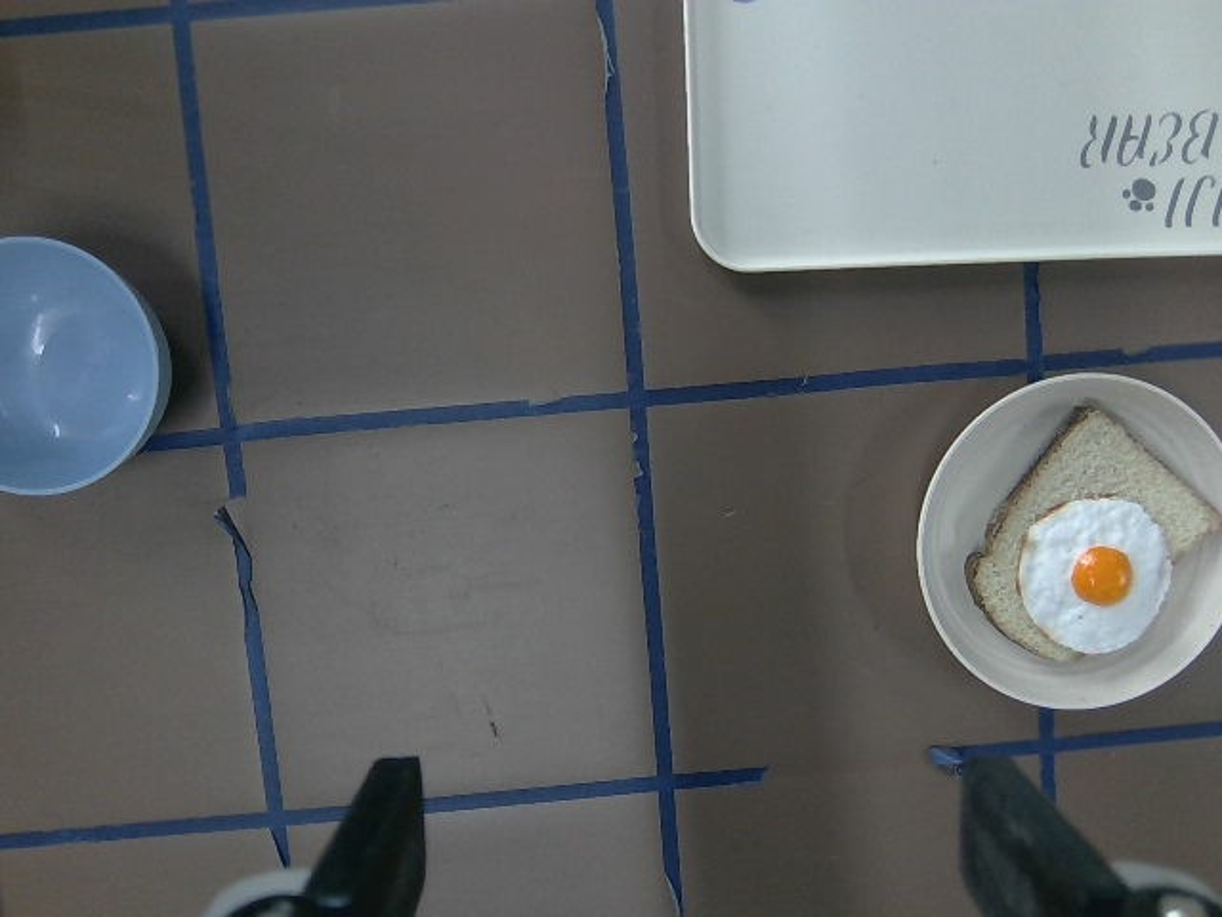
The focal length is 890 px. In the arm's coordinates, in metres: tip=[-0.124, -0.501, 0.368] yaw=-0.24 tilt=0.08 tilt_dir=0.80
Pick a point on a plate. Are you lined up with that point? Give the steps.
Plate: at (982, 467)
Going straight down, the gripper lands at: (619, 529)
Gap right in the picture ~ 0.216 m
Gap up in the picture ~ 0.033 m
Picture right, in the arm's axes = (cos(yaw), sin(yaw)) = (cos(-0.24), sin(-0.24)) = (0.971, -0.238)
Picture up, in the arm's axes = (-sin(yaw), cos(yaw)) = (0.238, 0.971)
Move = gap right * picture right + gap up * picture up = 0.216 * (0.971, -0.238) + 0.033 * (0.238, 0.971) = (0.218, -0.019) m
Target = tip + move = (-0.124, -0.501) + (0.218, -0.019) = (0.094, -0.520) m
Length of the move = sqrt(0.218**2 + (-0.019)**2) = 0.219 m
Lined up (within 0.02 m)? 0.219 >= 0.02, so no
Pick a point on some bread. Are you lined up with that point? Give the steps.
Bread: at (1093, 459)
Going straight down, the gripper lands at: (619, 529)
Gap right in the picture ~ 0.275 m
Gap up in the picture ~ 0.036 m
Picture right, in the arm's axes = (cos(yaw), sin(yaw)) = (cos(-0.24), sin(-0.24)) = (0.971, -0.238)
Picture up, in the arm's axes = (-sin(yaw), cos(yaw)) = (0.238, 0.971)
Move = gap right * picture right + gap up * picture up = 0.275 * (0.971, -0.238) + 0.036 * (0.238, 0.971) = (0.276, -0.030) m
Target = tip + move = (-0.124, -0.501) + (0.276, -0.030) = (0.152, -0.531) m
Length of the move = sqrt(0.276**2 + (-0.030)**2) = 0.278 m
Lined up (within 0.02 m)? 0.278 >= 0.02, so no
